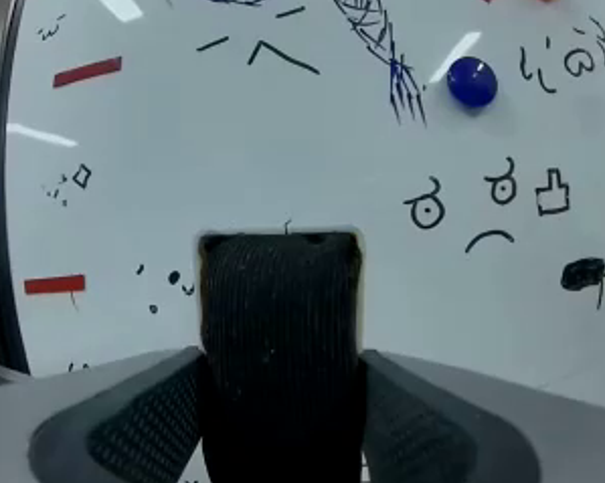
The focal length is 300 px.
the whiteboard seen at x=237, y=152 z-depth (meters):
0.161
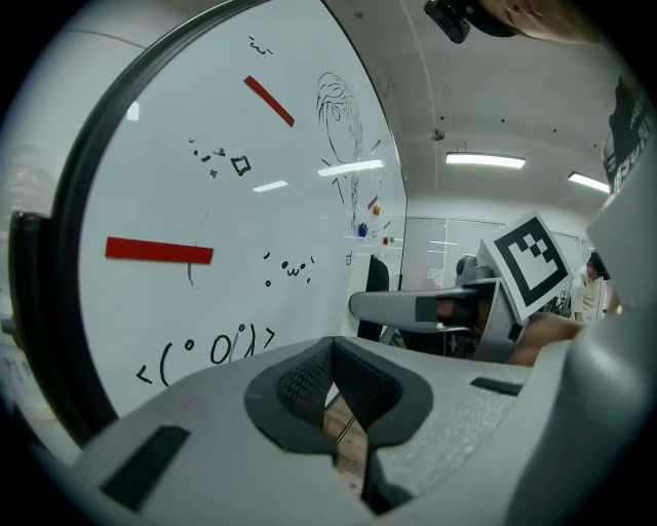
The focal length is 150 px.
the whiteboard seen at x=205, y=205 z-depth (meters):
0.081
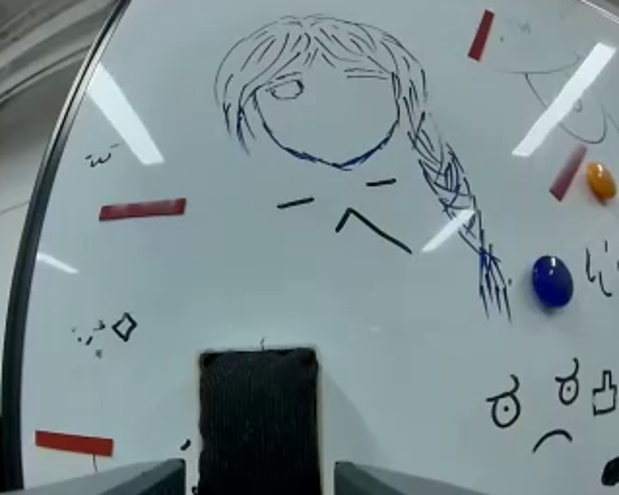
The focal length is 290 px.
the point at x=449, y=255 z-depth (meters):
0.159
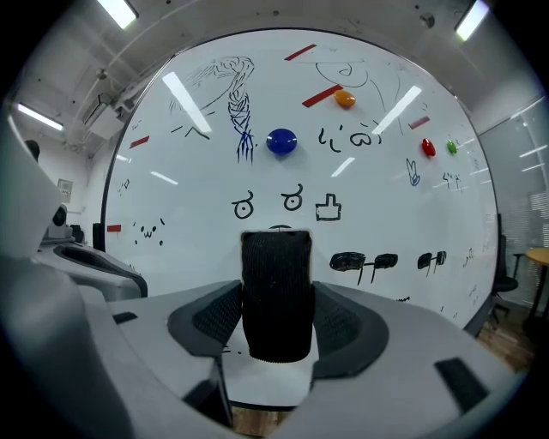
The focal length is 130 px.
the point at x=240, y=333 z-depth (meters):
0.111
